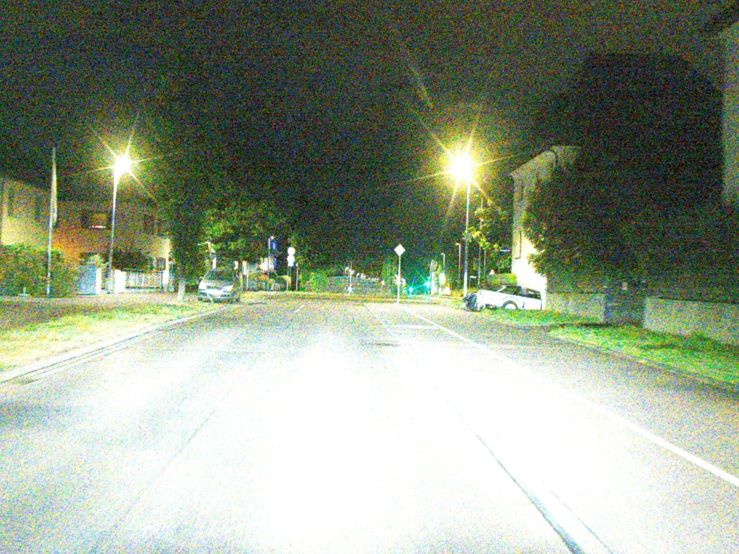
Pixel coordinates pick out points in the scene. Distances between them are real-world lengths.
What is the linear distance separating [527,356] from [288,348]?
466 cm

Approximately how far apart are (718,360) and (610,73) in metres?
31.4

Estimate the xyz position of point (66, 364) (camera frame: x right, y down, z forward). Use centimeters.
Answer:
(-468, 129, 1345)

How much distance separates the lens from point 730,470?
7125mm

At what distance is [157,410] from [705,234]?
1254 centimetres

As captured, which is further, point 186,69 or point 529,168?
point 529,168

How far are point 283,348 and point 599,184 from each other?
14050 mm

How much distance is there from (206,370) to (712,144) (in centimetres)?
1911

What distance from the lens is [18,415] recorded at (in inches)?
349

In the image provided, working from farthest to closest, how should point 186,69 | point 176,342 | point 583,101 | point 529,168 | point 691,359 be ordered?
point 529,168 > point 583,101 > point 186,69 > point 176,342 > point 691,359

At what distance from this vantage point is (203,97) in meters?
29.8

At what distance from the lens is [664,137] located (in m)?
29.6

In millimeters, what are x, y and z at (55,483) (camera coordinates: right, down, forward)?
(-2255, 1416, 6269)

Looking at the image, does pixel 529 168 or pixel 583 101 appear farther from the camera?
pixel 529 168

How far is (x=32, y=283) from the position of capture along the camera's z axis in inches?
1439

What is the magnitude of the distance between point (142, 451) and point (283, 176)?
49938 millimetres

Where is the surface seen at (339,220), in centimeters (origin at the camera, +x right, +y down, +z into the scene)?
(-267, -479, 7726)

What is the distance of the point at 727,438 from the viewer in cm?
855

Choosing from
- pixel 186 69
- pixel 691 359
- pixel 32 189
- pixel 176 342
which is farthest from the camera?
pixel 32 189

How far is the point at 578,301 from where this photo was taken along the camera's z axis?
28.8 m

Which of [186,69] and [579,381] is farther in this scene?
[186,69]

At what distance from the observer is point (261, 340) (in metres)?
18.9

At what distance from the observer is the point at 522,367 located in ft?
47.9
